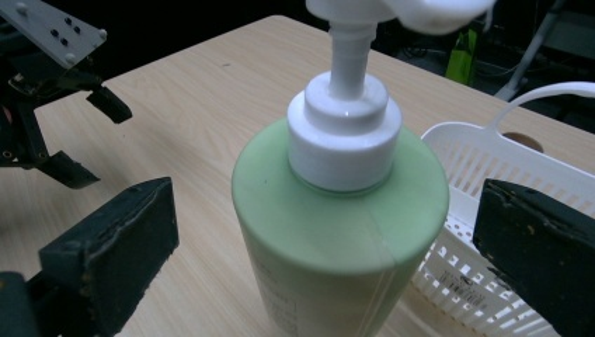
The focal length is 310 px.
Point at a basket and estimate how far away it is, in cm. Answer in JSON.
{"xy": [477, 155], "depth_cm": 25.9}
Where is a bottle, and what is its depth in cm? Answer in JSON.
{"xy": [340, 184], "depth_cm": 9.7}
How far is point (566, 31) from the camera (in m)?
1.239
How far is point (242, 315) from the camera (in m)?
0.249
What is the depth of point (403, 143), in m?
0.121
